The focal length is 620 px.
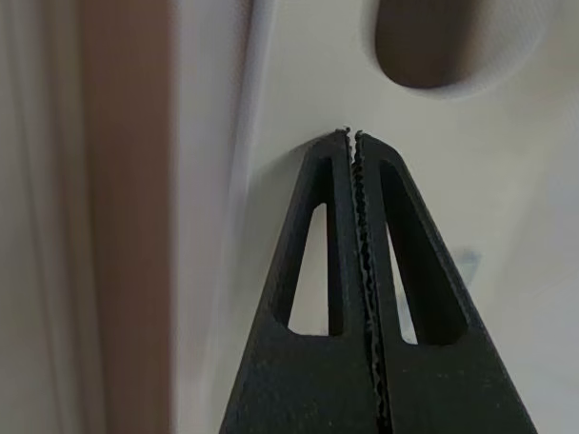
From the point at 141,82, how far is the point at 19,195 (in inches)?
6.44

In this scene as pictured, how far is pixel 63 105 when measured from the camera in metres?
0.623

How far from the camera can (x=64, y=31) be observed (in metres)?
0.596

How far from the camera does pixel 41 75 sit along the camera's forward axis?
58.3 cm

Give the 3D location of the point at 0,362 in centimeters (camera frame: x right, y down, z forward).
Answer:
(-31.0, 15.5, 66.2)

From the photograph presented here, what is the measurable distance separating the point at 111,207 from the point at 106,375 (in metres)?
0.293

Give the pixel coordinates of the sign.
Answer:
[289,125]

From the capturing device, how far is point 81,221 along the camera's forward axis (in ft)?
2.361

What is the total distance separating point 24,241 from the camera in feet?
2.063

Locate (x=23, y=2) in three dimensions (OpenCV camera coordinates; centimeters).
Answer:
(-23.9, -19.3, 53.7)

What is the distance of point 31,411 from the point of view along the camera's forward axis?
2.411 ft

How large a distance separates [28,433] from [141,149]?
0.379m

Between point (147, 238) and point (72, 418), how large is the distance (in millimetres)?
305

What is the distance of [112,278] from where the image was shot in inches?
30.38

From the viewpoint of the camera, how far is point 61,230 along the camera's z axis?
2.243 ft
